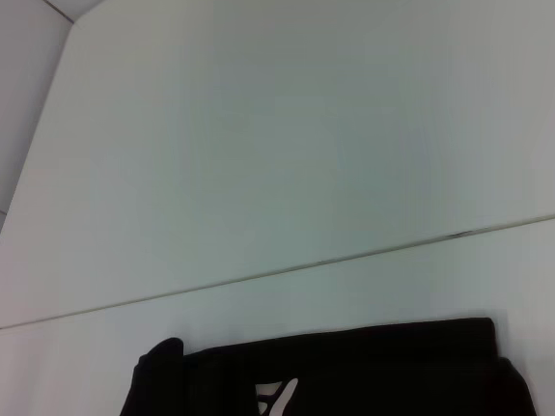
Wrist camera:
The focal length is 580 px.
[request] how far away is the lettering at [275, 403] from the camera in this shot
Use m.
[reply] 0.428 m
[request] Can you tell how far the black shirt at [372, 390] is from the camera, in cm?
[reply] 37.9 cm
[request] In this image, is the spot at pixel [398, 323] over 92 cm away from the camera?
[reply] Nope
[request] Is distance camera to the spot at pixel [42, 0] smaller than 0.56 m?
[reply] Nope
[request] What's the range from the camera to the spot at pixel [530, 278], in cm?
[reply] 36.5 cm
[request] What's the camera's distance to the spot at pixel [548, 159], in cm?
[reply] 39.4 cm
